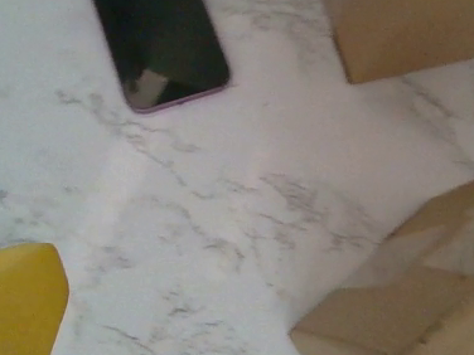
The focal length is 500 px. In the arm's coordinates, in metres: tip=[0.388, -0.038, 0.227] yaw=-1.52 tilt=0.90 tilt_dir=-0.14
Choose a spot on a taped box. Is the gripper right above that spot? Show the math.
Taped box: pixel (443, 332)
Where the gripper would land: (231, 293)
Offset right in the picture ≈ 0.051 m
Offset up in the picture ≈ -0.013 m
Picture right, in the arm's axes = (cos(yaw), sin(yaw)) = (cos(-1.52), sin(-1.52)) = (0.051, -0.999)
Picture up, in the arm's axes = (-sin(yaw), cos(yaw)) = (0.999, 0.051)
Move = offset right × picture right + offset up × picture up = 0.051 × (0.051, -0.999) + (-0.013) × (0.999, 0.051) = (-0.010, -0.052) m
Target = tip + move = (0.388, -0.038) + (-0.010, -0.052) = (0.378, -0.090) m
Length of the move = √((-0.010)² + (-0.052)²) = 0.053 m
Lined up (within 0.02 m)? 0.053 ≥ 0.02, so no
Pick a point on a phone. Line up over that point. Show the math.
Phone: pixel (168, 58)
Where the gripper would land: (231, 293)
Offset right in the picture ≈ -0.052 m
Offset up in the picture ≈ 0.146 m
Picture right, in the arm's axes = (cos(yaw), sin(yaw)) = (cos(-1.52), sin(-1.52)) = (0.051, -0.999)
Picture up, in the arm's axes = (-sin(yaw), cos(yaw)) = (0.999, 0.051)
Move = offset right × picture right + offset up × picture up = -0.052 × (0.051, -0.999) + 0.146 × (0.999, 0.051) = (0.143, 0.059) m
Target = tip + move = (0.388, -0.038) + (0.143, 0.059) = (0.531, 0.021) m
Length of the move = √(0.143² + 0.059²) = 0.155 m
Lined up to begin with (within 0.02 m)? 0.155 ≥ 0.02, so no
